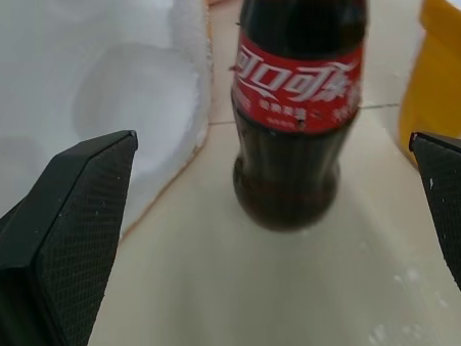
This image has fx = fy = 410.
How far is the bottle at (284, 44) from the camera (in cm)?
15.9
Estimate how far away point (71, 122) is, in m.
0.176
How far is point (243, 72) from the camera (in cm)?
16.0
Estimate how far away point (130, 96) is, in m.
0.204
